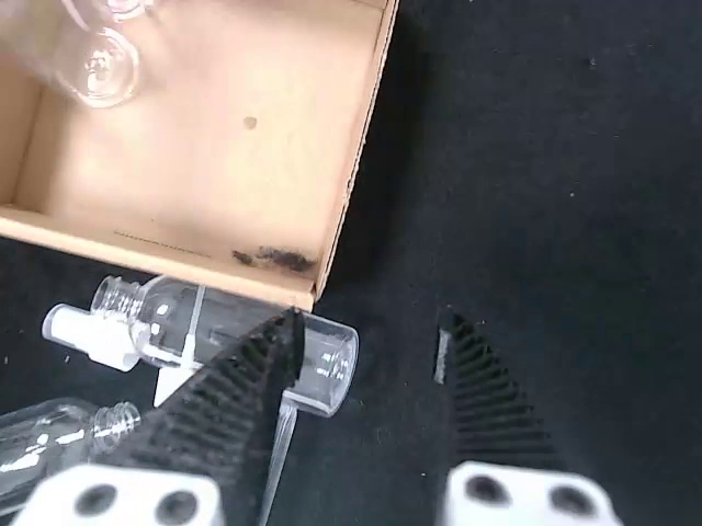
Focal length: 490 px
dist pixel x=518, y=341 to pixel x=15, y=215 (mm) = 230
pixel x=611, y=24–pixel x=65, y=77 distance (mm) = 253
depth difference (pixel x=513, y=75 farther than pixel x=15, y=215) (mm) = 34
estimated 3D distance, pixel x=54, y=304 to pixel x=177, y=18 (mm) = 141
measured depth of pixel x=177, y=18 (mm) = 221
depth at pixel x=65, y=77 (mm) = 220
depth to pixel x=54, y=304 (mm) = 227
